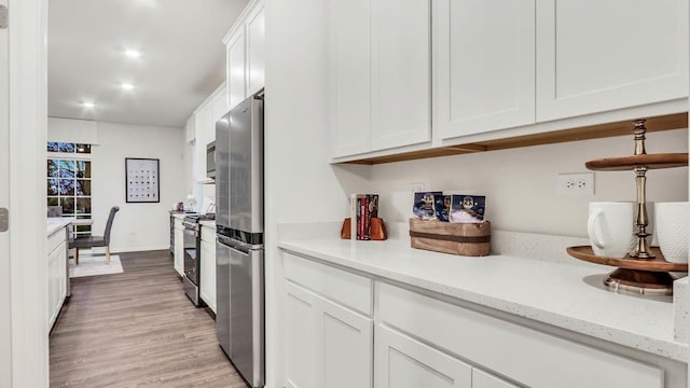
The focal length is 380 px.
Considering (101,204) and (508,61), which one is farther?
(101,204)

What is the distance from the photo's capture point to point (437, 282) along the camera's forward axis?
1.07 meters

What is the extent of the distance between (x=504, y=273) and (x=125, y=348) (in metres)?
2.72

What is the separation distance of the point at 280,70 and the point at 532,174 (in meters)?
1.35

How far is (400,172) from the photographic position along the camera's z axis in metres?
2.14

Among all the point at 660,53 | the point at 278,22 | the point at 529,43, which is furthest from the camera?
the point at 278,22

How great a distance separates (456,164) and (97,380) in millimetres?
2407

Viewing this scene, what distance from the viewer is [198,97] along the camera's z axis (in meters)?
5.61

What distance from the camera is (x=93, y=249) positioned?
7293mm

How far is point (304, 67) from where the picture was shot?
83.7 inches

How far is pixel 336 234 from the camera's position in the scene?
86.6 inches

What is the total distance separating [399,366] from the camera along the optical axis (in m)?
1.23

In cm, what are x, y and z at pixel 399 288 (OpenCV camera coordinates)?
(18, 31, 124)

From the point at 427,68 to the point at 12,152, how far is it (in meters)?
1.60

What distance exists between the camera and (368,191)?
2.33 meters

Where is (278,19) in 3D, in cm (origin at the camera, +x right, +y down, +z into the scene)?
(-36, -94, 204)

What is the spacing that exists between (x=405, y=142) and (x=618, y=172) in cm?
77

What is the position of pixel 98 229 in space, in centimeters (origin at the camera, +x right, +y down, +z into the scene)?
(-482, 69, 743)

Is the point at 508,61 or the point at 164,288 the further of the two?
the point at 164,288

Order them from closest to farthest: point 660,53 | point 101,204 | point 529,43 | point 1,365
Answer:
point 660,53, point 529,43, point 1,365, point 101,204

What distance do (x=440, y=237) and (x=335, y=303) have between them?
0.51 meters

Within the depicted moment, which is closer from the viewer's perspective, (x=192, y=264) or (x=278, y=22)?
(x=278, y=22)

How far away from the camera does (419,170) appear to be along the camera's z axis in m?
2.01
